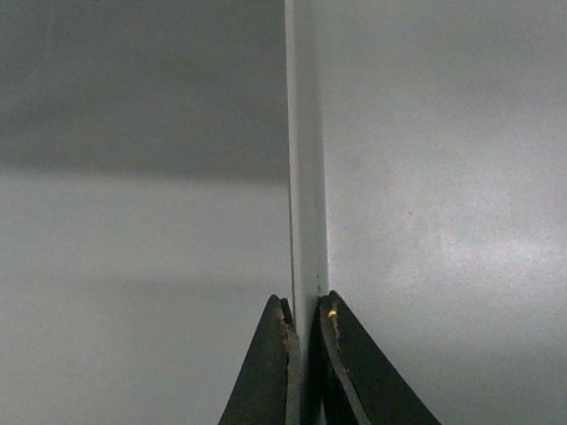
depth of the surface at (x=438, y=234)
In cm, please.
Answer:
11.2 centimetres
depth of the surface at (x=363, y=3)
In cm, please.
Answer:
13.4 centimetres
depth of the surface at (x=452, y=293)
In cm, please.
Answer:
10.9 centimetres
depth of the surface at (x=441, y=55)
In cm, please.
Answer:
12.7 centimetres
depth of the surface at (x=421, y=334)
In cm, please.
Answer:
10.7 centimetres
